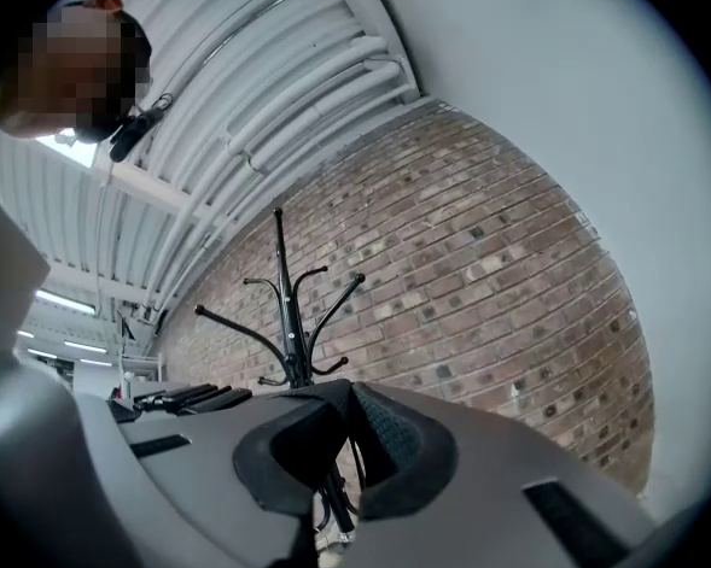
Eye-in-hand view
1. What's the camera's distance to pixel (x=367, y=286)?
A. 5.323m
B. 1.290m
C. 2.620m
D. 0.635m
D.
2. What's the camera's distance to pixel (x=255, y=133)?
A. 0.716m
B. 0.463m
A.
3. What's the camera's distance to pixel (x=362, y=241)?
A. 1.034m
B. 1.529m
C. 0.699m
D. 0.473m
C.
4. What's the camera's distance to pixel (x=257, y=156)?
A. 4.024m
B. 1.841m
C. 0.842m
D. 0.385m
C.
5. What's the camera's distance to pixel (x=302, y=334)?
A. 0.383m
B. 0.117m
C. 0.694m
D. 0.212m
A.
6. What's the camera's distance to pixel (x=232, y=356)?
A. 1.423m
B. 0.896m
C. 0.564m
B.
